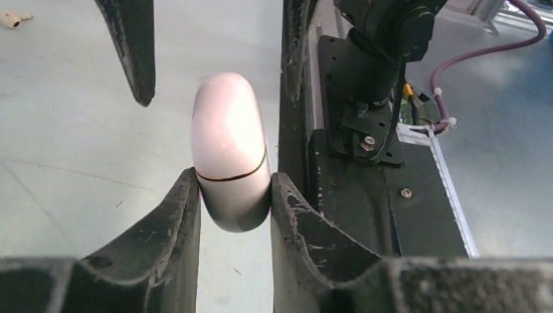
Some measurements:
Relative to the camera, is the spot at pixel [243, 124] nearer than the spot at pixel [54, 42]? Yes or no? yes
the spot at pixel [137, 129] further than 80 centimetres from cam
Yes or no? no
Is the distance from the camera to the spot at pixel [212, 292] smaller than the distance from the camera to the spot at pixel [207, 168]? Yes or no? no
